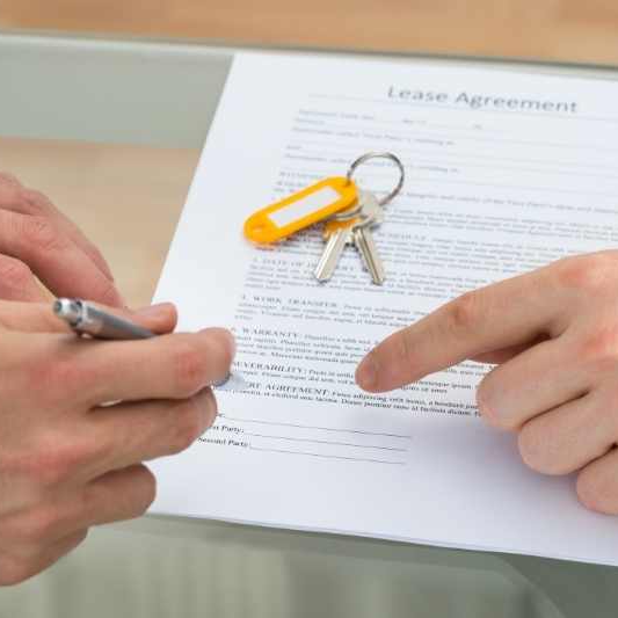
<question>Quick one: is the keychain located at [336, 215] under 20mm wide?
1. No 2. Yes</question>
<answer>1. No</answer>
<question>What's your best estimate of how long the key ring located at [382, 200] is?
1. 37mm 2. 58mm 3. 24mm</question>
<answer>1. 37mm</answer>
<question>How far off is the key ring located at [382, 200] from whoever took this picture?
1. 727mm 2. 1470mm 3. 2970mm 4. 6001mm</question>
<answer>1. 727mm</answer>
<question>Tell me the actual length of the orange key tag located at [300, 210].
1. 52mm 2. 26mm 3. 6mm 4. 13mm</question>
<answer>1. 52mm</answer>
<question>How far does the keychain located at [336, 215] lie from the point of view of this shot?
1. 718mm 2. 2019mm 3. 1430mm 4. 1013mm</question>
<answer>1. 718mm</answer>
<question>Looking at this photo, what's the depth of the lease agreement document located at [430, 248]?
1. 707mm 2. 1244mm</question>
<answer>1. 707mm</answer>
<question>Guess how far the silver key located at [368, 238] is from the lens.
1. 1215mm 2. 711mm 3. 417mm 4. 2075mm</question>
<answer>2. 711mm</answer>
